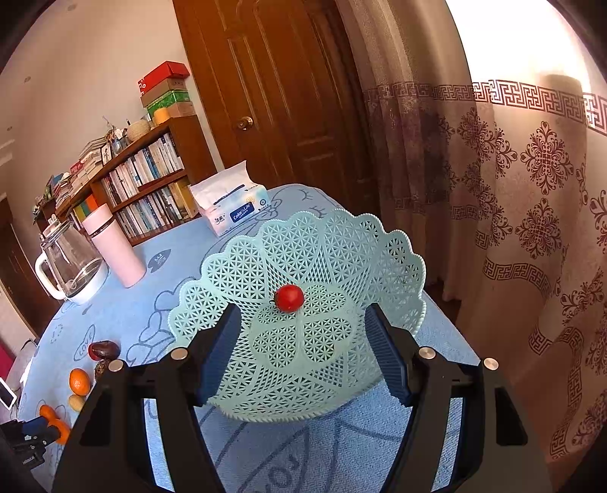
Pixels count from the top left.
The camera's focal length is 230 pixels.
Question: Give the depth of the point at (350,116) relative to the camera. In cm, please.
Answer: 99.5cm.

Question: Tell me the distance from the viewpoint to the point at (148,359). In cm, please.
Answer: 21.0cm.

Question: What's the depth of the point at (338,259) in this frame in cm?
Answer: 24.6cm.

Question: Out of the point at (195,342) and the point at (271,371), which is closer in?
Answer: The point at (195,342).

Question: depth from camera for the point at (468,109)
In cm, please.
Answer: 46.6cm.

